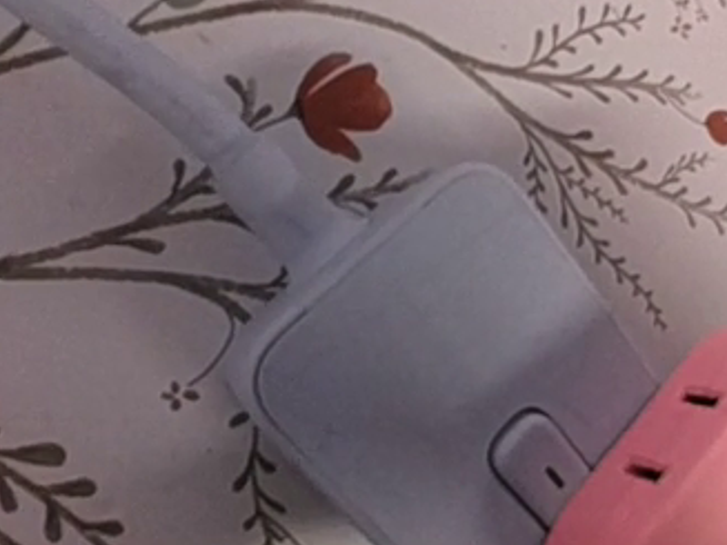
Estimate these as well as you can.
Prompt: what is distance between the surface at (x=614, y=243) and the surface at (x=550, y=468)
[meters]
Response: ~0.053 m

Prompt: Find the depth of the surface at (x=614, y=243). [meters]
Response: ~0.130 m

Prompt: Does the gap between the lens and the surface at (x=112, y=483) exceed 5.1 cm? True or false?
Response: true

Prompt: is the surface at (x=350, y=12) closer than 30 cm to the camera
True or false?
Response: true

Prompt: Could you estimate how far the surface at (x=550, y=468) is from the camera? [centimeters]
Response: ~9.3 cm

